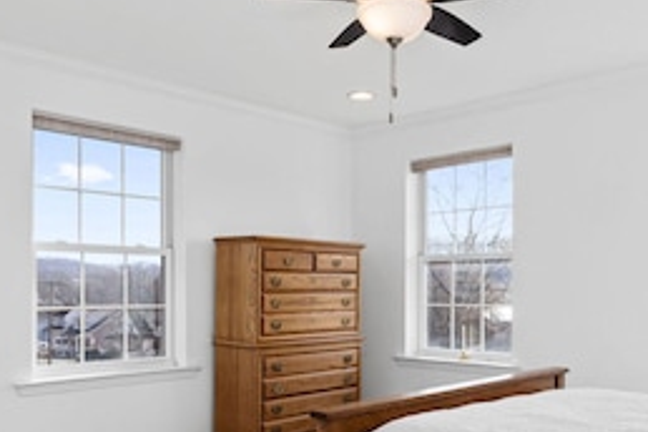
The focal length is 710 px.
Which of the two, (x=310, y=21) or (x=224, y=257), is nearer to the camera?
(x=310, y=21)

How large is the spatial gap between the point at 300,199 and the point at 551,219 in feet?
6.25

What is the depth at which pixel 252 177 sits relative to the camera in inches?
200

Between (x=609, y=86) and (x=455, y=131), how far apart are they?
1.15 m

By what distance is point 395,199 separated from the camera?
5.33 metres

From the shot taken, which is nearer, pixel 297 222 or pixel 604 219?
pixel 604 219

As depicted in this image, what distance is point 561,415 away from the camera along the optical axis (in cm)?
209

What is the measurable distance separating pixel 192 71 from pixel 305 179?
1336 mm

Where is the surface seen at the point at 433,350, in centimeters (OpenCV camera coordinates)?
(82, 100, 508)

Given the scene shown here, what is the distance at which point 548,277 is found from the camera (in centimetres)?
426

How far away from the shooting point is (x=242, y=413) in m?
4.41

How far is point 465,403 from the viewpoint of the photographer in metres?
2.43

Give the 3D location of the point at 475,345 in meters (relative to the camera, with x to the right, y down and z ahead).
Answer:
(1.08, 0.91, 4.81)

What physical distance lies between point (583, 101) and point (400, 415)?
9.03 feet

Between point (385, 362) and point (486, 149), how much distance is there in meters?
1.74

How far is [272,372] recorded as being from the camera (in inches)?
174

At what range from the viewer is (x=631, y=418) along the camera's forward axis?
2.06 meters

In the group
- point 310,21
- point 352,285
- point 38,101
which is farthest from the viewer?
point 352,285

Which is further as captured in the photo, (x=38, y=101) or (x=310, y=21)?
(x=38, y=101)

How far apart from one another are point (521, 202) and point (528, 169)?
0.21 metres

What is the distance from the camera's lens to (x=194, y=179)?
476 cm

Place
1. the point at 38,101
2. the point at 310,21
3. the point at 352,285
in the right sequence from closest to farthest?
the point at 310,21 → the point at 38,101 → the point at 352,285

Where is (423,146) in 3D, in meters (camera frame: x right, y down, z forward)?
(0.74, -0.48, 5.16)
